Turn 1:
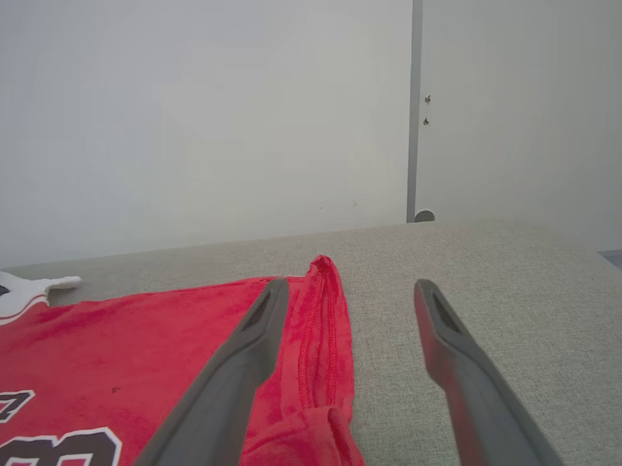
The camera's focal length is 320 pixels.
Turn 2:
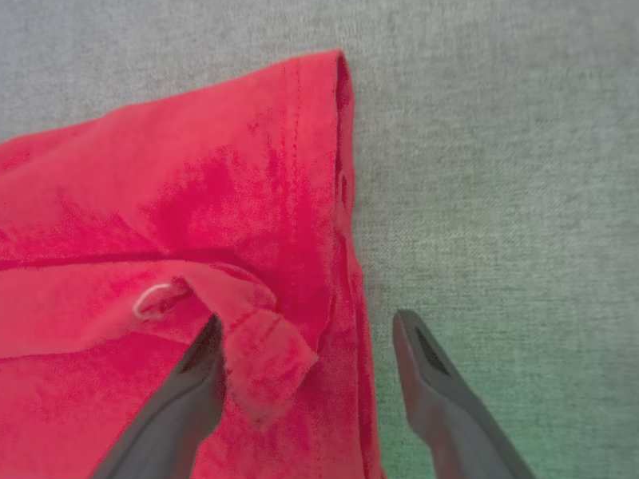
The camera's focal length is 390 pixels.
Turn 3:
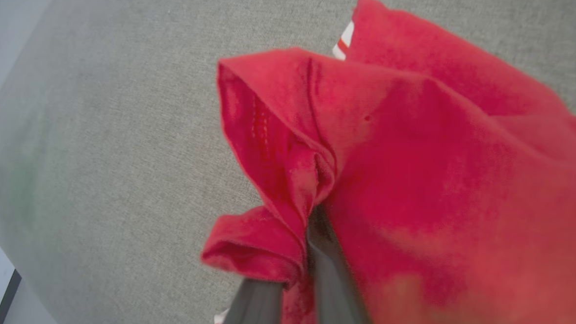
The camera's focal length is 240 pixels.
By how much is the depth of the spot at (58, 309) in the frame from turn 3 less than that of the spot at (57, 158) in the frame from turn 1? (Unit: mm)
376 millimetres
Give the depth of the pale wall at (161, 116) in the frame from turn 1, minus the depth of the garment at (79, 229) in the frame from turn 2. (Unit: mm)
397 millimetres
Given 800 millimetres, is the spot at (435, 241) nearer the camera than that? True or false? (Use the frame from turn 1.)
true
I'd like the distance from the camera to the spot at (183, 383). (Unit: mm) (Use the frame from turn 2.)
77 millimetres
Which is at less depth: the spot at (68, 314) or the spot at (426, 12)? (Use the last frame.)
the spot at (426, 12)
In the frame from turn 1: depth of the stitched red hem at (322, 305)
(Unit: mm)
270 millimetres
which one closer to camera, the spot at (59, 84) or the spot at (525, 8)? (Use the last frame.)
the spot at (525, 8)
